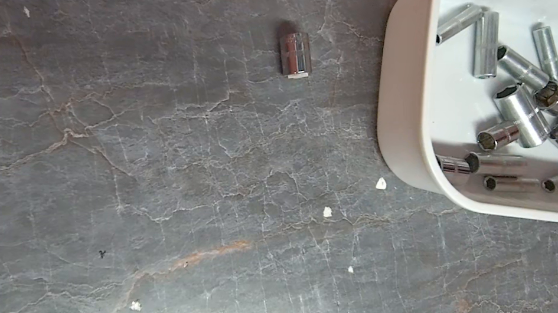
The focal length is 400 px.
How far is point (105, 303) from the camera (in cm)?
24.6
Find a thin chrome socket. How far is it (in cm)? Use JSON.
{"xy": [514, 99], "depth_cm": 30.8}
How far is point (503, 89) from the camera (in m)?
0.319
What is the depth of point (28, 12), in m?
0.240
